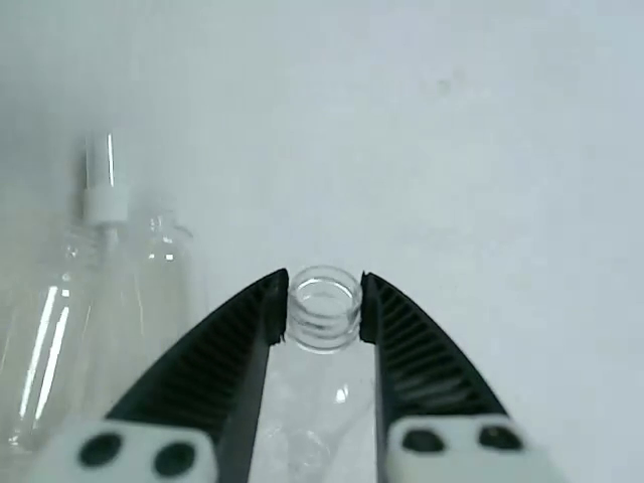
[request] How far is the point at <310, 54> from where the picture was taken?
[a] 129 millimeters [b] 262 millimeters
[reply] b
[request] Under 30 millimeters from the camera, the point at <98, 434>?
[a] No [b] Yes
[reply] a
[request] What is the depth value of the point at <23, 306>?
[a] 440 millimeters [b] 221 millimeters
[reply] b
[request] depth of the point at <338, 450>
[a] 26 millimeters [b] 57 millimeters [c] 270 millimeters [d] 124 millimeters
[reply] c
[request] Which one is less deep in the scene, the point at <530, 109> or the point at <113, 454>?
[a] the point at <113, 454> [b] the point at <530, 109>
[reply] a
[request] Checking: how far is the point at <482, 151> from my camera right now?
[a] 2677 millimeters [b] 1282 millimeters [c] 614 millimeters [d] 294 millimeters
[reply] d
